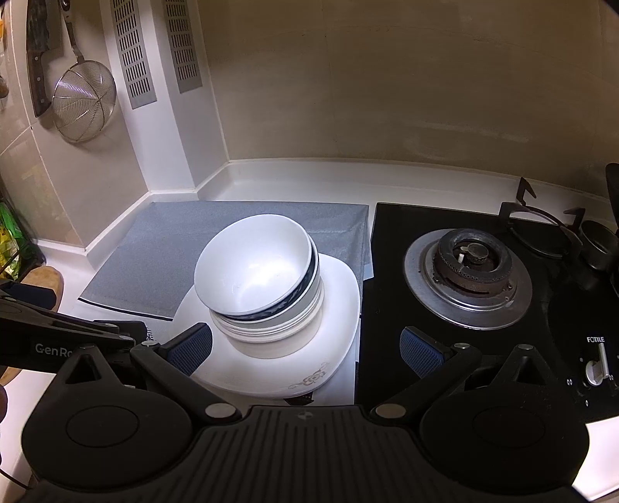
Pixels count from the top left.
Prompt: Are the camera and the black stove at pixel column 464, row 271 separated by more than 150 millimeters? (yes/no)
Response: Yes

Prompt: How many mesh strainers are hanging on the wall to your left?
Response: One

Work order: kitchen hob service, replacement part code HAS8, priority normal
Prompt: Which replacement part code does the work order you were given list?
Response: HAS8

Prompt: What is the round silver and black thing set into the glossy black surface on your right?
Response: It is a gas burner on the stove.

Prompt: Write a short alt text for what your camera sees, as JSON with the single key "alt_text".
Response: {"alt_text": "A robot gripper in front of a kitchen counter with stacked bowls on a white plate beside a black gas stove"}

